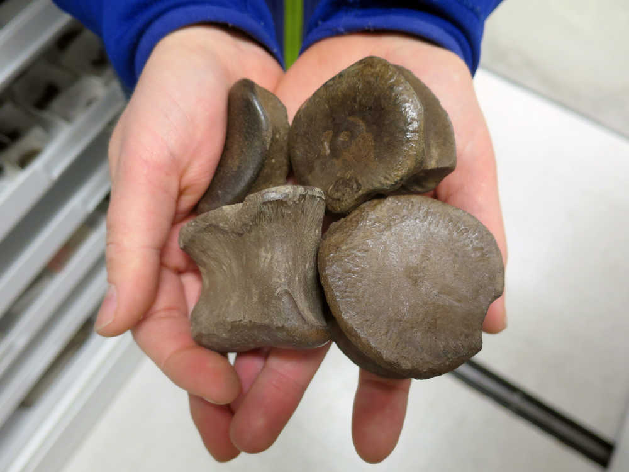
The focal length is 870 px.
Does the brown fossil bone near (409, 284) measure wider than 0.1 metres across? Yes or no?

No.

